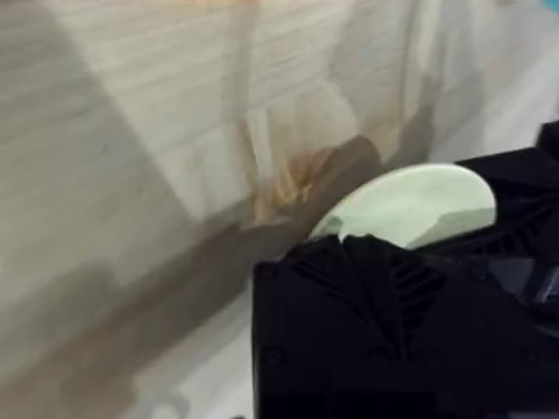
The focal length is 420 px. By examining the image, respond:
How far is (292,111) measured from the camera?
0.583 feet

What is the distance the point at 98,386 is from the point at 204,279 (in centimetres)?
5.3

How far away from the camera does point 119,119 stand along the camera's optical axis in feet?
0.372

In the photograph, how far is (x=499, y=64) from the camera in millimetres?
433

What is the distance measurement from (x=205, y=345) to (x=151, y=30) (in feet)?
0.416

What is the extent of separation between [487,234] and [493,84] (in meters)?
0.283

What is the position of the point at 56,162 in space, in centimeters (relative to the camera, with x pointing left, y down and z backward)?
(5.6, -1.2, -10.3)

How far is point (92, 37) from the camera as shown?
100mm

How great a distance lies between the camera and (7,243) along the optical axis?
0.329ft

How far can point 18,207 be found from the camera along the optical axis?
3.91 inches

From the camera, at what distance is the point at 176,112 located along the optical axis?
12.9cm

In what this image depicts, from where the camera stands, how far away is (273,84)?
0.532 ft

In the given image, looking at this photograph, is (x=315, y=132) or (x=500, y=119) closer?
(x=315, y=132)

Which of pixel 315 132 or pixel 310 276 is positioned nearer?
pixel 310 276

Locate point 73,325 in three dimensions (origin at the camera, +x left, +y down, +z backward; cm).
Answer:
(6.3, 3.5, -12.4)

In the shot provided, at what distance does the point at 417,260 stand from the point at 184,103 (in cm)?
10.8

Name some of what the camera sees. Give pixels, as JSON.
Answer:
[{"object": "plate", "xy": [412, 203]}]

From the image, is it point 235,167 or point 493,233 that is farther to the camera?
point 493,233
